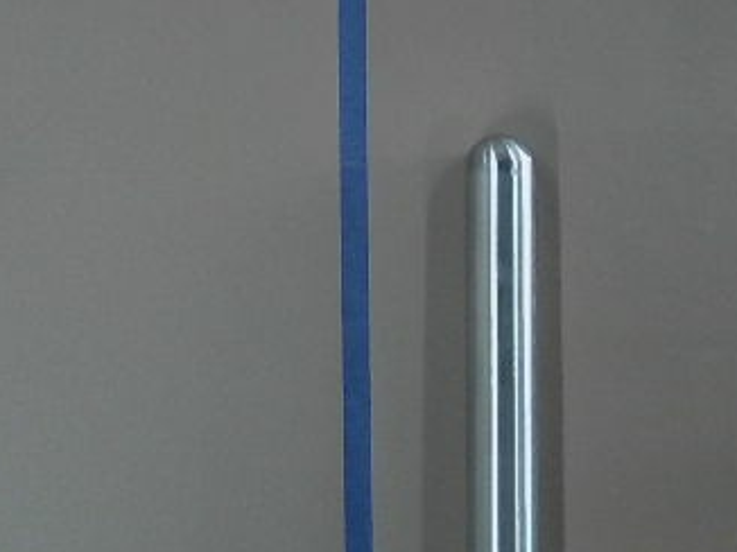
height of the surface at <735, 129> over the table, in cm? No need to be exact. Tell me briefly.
It's 0 centimeters up.
